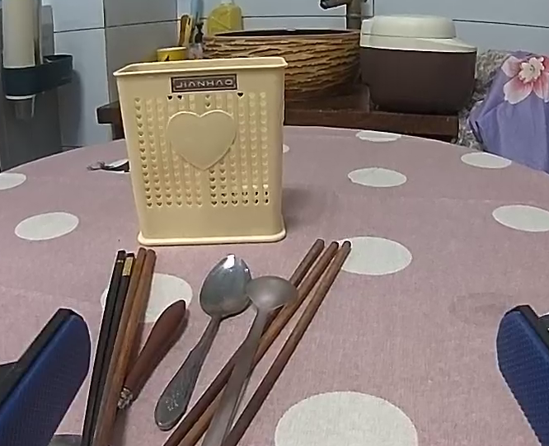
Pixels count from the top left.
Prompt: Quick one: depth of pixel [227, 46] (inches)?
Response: 40.4 in

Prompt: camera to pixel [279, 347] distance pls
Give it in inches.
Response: 12.3 in

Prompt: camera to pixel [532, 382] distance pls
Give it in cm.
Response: 9.0 cm

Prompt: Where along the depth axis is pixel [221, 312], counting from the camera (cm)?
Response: 34.5 cm

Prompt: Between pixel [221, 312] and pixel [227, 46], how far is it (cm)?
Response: 81.1 cm

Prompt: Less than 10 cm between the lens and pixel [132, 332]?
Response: no

